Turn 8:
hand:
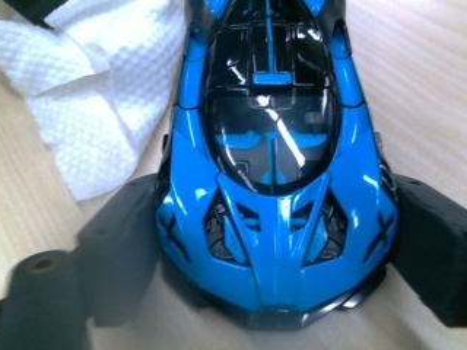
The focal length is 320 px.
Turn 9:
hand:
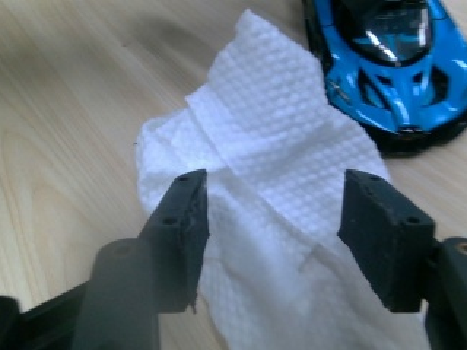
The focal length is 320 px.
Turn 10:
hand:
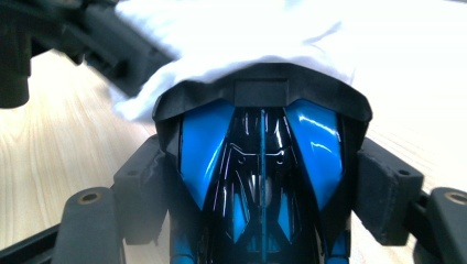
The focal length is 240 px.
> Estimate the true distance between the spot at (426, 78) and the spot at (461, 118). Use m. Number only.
0.054
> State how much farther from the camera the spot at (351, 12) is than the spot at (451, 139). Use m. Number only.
0.163
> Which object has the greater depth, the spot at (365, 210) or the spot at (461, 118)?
spot at (461, 118)
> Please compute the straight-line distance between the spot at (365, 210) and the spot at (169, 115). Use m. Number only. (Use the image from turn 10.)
0.066
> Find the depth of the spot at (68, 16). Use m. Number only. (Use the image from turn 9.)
0.217
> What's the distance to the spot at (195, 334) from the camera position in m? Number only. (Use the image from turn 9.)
0.110
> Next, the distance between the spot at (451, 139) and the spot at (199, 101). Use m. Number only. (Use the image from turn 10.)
0.209
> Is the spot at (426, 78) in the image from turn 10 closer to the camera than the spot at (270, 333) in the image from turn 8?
Nope
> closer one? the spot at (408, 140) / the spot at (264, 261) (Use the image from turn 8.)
spot at (264, 261)
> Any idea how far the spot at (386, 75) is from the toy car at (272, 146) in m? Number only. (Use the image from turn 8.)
0.085
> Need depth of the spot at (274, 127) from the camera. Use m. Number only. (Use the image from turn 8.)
0.089
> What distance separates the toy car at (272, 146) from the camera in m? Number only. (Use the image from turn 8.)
0.088
